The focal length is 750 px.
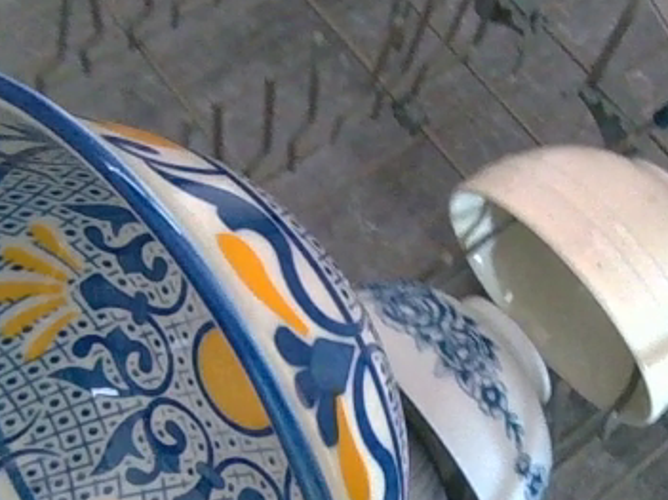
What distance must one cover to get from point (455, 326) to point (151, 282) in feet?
0.364

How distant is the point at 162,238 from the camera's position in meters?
0.079

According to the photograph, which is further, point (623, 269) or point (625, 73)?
point (625, 73)

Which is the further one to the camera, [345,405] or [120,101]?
[120,101]

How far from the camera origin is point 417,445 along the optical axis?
0.731 feet

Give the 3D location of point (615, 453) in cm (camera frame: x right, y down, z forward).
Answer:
(13.5, 9.8, 34.4)

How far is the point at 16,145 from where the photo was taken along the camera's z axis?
0.127 m

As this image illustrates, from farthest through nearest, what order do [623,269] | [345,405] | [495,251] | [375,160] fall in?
[375,160], [495,251], [623,269], [345,405]

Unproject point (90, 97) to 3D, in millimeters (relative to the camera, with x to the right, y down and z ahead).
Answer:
(-133, -83, 422)

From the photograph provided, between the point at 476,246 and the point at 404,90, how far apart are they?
0.141 m

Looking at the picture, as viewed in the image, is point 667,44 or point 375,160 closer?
point 375,160

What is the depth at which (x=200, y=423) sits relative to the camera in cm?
15.4

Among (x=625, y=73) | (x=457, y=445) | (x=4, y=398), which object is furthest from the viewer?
(x=625, y=73)

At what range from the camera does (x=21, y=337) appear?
0.511ft

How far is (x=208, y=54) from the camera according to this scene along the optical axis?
438mm

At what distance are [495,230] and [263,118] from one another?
0.530 ft

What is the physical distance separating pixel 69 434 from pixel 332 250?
238 millimetres

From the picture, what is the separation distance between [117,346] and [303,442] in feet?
0.295

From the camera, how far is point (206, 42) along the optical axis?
441 millimetres

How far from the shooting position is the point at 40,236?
0.146 m

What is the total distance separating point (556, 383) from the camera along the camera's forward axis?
356 mm

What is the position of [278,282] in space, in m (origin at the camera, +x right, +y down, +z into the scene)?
(-0.006, 0.004, 0.089)

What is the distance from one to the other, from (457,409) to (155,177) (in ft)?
0.484
